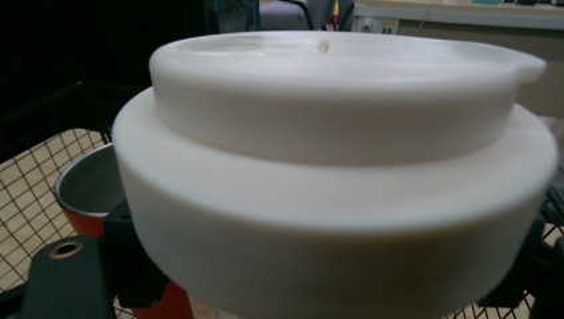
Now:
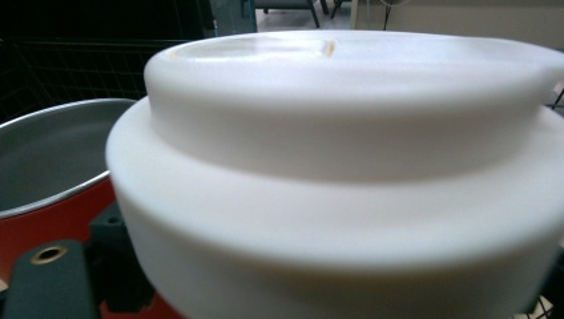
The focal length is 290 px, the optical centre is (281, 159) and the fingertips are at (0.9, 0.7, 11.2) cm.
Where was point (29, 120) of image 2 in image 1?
[98, 153]
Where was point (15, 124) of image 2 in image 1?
[88, 157]
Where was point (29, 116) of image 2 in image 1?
[98, 150]
